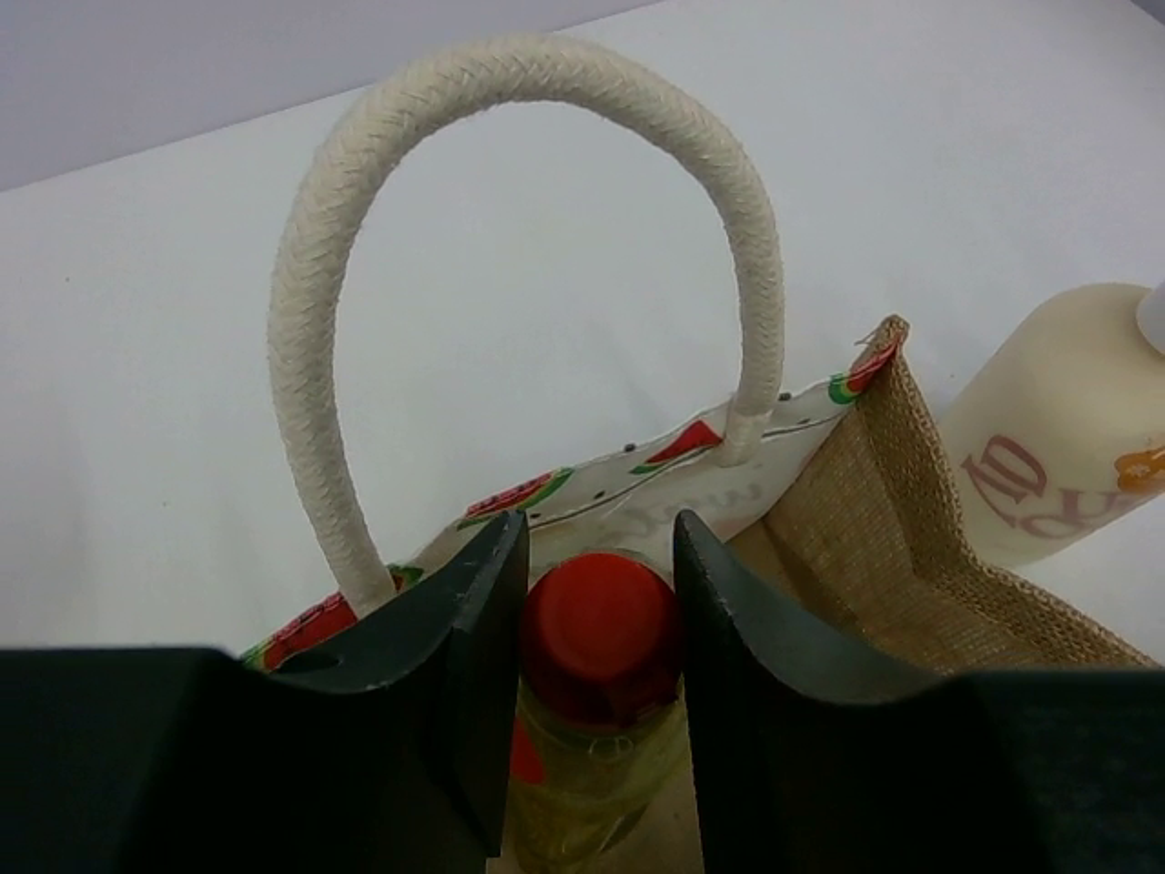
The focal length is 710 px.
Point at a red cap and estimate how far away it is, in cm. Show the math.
Position in the image: (601, 618)
Edge pixels: (601, 554), (601, 723)
Span in pixels = 723 - 554 = 169 px
True span ~ 2.7 cm
Distance from the camera = focal length * true span / span in pixels = 710 * 2.7 / 169 = 11.3 cm
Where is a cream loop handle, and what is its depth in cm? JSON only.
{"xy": [459, 82], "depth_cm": 9.9}
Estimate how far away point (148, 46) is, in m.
0.409
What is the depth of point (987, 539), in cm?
30.3
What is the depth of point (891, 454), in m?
0.201
